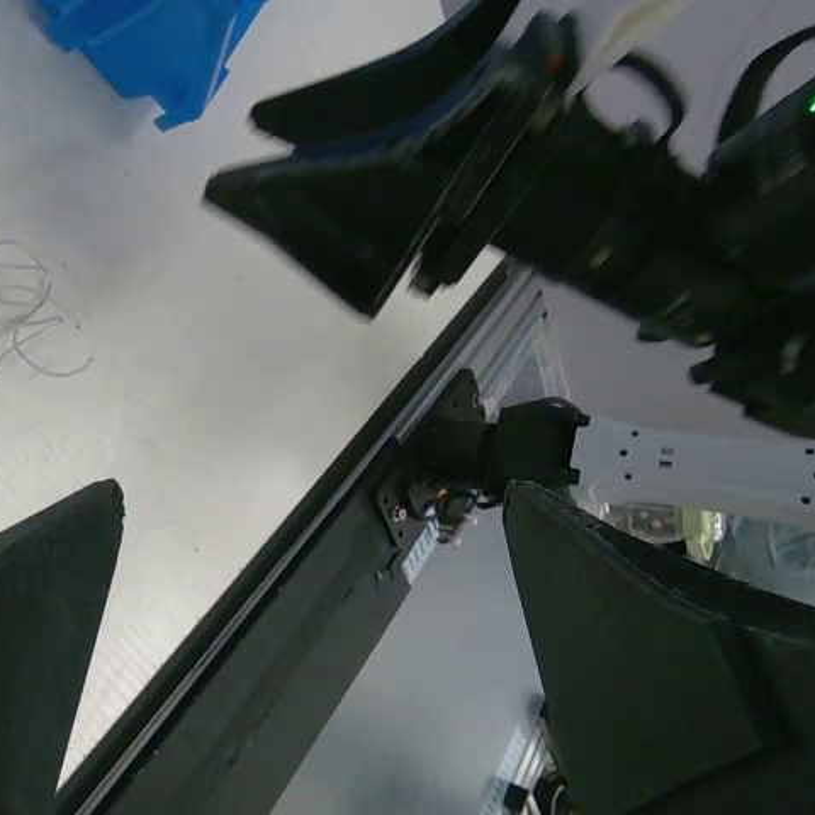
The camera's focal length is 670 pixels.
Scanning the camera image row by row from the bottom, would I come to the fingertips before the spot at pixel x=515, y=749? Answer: No.
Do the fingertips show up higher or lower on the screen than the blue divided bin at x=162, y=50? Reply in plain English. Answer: The fingertips are lower in the photo.
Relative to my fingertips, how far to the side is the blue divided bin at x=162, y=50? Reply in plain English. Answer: The sideways correction needed to align the end effector with the blue divided bin is 7.6 cm to the left.
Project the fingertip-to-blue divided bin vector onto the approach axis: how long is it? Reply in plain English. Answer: The approach depth from the fingertips to the blue divided bin is about 26.5 cm.
